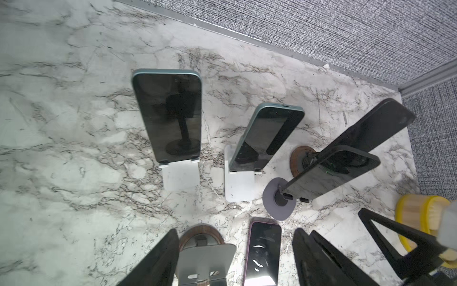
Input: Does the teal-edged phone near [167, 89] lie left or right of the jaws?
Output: left
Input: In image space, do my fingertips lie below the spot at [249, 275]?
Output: no
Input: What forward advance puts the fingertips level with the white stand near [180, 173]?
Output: approximately 18 cm
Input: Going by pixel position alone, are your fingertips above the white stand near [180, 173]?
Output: no
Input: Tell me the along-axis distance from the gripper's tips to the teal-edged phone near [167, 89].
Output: approximately 12 cm
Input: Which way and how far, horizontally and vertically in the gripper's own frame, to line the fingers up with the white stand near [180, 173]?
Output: 10 cm left; 9 cm down
